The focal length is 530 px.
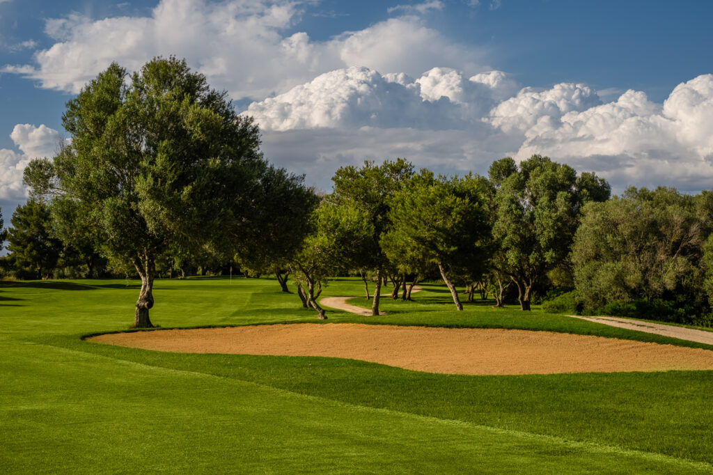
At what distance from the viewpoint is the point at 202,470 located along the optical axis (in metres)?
6.79

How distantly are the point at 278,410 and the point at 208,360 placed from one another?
27.2ft

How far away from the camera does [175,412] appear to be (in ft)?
33.5

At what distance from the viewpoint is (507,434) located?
9.66 m

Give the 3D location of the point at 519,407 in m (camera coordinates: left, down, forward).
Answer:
(-3.75, 3.89, 12.23)

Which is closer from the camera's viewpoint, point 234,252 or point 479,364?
point 479,364

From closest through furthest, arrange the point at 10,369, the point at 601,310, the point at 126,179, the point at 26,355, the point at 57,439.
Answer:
1. the point at 57,439
2. the point at 10,369
3. the point at 26,355
4. the point at 126,179
5. the point at 601,310

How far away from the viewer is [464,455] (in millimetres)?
8039

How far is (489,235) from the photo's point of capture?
4056cm

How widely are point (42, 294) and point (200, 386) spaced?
4745 cm

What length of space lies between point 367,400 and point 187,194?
16.2 m

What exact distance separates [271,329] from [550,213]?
3353 cm

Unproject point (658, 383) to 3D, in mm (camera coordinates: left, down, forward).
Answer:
(-8458, 4088, 14930)

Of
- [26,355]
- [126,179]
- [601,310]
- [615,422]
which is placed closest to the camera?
[615,422]

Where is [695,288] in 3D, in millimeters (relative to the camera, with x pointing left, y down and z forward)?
(-28650, 4328, 45062)

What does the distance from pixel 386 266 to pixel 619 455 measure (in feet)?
111

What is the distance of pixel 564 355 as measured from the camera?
801 inches

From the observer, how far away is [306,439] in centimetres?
854

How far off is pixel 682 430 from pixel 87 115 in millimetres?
28597

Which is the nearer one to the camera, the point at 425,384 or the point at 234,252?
the point at 425,384

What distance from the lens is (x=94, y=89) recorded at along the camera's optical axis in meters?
28.9

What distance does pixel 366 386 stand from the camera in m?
14.3

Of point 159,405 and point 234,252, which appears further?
point 234,252
